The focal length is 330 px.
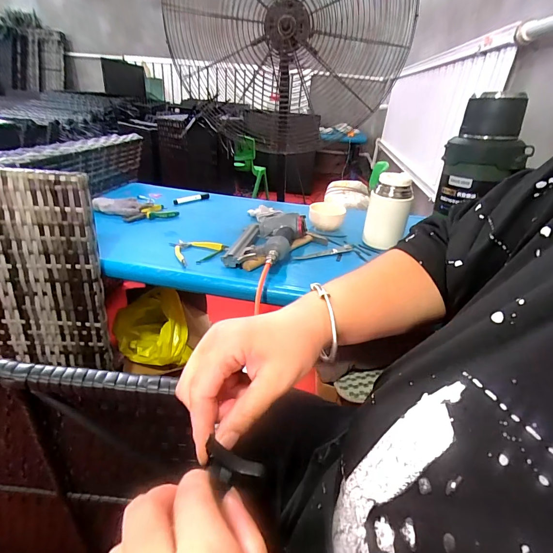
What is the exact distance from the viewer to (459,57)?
1251mm

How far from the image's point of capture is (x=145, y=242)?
83.1cm

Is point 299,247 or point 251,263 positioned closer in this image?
point 251,263

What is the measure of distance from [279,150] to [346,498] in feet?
4.470

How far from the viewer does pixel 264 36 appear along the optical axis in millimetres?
1152

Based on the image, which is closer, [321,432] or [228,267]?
[321,432]

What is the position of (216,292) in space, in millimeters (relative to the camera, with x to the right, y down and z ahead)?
(-126, 33, 698)

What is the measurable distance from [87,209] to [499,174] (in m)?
0.803

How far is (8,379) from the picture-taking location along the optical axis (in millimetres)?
281

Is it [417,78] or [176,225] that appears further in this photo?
[417,78]

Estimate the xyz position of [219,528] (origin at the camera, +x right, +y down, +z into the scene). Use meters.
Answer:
(-0.025, 0.111, 0.146)

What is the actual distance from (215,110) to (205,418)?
2.011 metres

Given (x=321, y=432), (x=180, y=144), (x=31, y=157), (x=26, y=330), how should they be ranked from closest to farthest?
(x=321, y=432), (x=26, y=330), (x=31, y=157), (x=180, y=144)

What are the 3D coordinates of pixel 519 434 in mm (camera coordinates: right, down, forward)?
(93, 60, 128)

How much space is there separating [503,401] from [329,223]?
0.835 metres

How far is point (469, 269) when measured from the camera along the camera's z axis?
0.282 metres

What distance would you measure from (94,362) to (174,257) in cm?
29.4

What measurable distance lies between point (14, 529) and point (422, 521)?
585 mm

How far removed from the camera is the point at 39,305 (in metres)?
0.692

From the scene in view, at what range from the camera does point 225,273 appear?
726 mm

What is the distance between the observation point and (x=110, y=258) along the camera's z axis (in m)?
0.748

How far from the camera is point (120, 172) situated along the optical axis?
1.226 meters

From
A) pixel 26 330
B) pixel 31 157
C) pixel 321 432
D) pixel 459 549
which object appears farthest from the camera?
pixel 31 157
